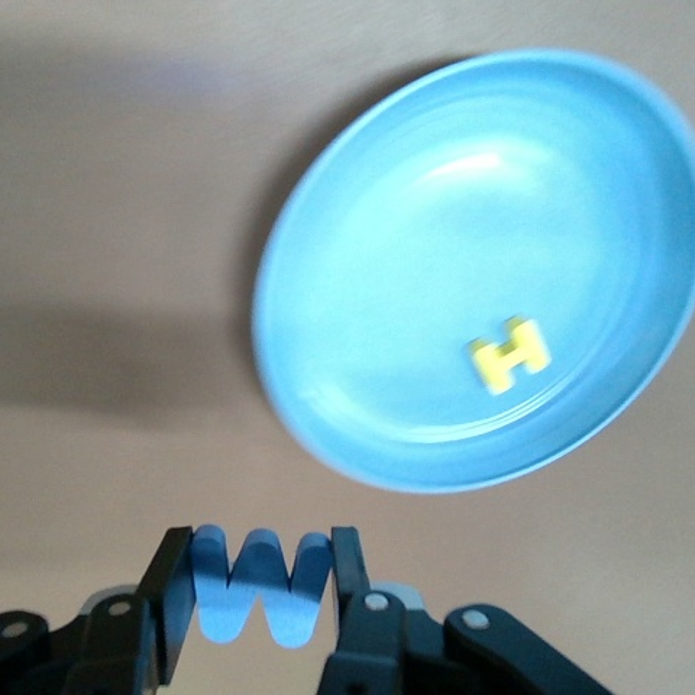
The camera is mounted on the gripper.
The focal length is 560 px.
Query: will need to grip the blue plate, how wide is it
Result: About 19.4 centimetres.
